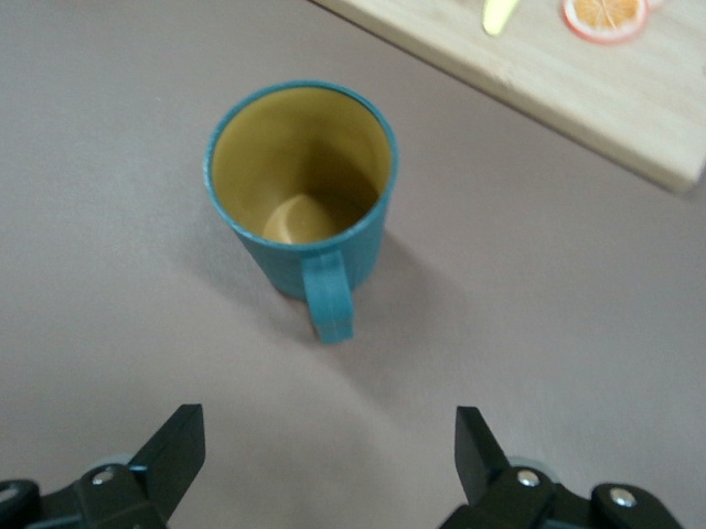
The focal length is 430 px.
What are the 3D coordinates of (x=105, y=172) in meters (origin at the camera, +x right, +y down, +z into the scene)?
(-0.171, -0.066, 0.289)

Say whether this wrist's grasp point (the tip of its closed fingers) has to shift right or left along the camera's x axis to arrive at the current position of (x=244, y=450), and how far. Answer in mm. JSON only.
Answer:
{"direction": "left", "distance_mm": 50}

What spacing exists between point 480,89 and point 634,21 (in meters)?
0.121

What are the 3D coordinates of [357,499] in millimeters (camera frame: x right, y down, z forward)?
(1, 120, 221)

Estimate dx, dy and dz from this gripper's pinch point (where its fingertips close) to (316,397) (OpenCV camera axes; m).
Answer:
(-0.012, 0.009, 0.074)

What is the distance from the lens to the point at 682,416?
235 millimetres

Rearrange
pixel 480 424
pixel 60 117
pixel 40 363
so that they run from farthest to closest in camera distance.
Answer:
pixel 60 117 → pixel 40 363 → pixel 480 424

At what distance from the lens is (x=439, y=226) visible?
0.904ft

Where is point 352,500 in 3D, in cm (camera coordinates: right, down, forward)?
(-0.2, 12.0, 22.1)

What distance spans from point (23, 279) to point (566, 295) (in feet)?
1.096

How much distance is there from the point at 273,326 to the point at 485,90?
226 millimetres

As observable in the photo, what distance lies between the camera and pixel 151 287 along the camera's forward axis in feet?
0.855

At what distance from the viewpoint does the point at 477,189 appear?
285mm

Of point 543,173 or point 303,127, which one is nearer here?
point 303,127

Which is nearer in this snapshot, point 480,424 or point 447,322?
point 480,424

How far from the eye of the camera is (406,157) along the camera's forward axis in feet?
0.963

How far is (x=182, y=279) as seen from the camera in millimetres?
262

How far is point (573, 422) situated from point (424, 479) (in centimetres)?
8.8

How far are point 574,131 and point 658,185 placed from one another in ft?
0.217

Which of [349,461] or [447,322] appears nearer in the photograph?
[349,461]

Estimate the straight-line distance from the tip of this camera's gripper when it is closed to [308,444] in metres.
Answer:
0.075

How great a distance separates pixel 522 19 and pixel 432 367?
265mm

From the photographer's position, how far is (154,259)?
0.875ft

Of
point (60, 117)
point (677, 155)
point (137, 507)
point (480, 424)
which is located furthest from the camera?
point (60, 117)

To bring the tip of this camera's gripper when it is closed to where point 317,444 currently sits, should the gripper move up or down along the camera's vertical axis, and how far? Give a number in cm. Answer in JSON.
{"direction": "down", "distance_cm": 3.2}

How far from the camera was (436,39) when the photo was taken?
31.0 cm

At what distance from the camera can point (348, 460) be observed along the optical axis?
0.746ft
